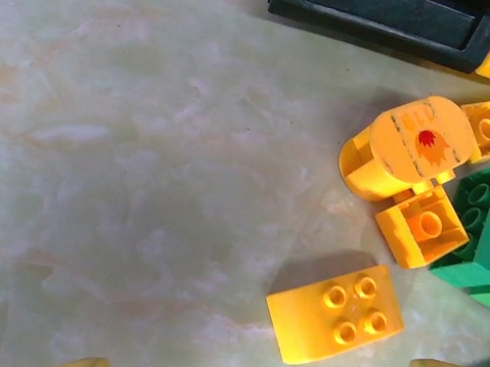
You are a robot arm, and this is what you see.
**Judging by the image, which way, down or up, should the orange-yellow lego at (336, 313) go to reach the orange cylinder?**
up

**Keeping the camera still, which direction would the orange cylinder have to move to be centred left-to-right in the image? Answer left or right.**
left

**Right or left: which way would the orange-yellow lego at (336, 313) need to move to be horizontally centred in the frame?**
left

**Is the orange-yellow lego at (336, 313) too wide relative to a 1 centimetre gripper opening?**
yes

